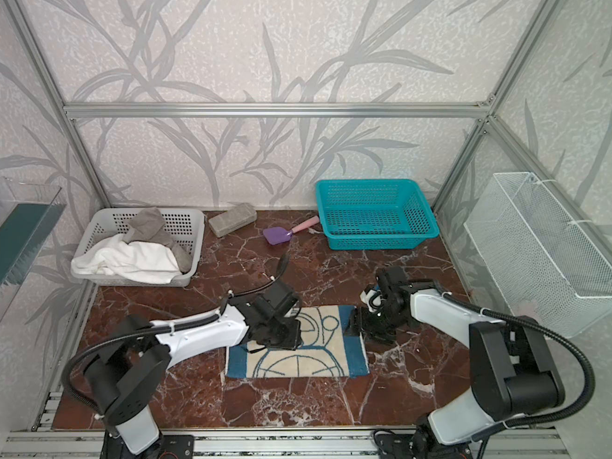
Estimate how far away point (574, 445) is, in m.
0.758
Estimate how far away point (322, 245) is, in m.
1.150
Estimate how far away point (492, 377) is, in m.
0.463
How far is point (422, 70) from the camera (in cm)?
91.2
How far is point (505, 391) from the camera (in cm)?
45.4
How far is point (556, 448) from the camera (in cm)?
77.2
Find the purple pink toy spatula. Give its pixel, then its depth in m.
(274, 235), 1.180 m
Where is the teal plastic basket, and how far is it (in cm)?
(355, 213), 123.4 cm
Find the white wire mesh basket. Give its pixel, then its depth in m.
(556, 269), 0.635 m
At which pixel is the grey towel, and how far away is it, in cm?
(147, 224), 106.6 cm
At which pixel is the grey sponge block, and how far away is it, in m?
(242, 214), 1.191 m
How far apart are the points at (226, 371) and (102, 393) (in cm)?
43.4
